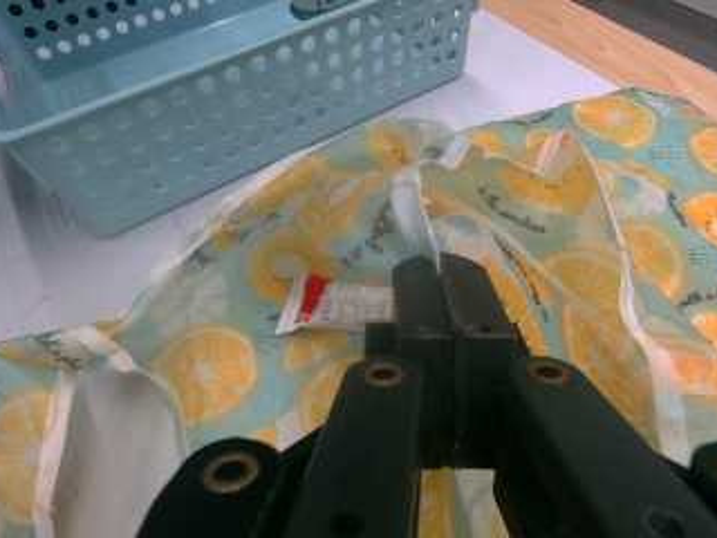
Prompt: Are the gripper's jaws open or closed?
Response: They look closed

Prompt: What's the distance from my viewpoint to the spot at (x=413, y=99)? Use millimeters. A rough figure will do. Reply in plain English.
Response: From the viewpoint of this photo, the spot at (x=413, y=99) is 344 mm away.

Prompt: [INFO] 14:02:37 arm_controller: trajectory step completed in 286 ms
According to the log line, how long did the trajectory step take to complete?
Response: The trajectory step took 286 ms.

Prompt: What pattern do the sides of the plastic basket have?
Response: The basket's sides have rows of round holes.

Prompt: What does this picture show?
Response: A black robotic gripper is over a fruit-patterned fabric item with a small packet on it, next to a plastic basket on a white surface.

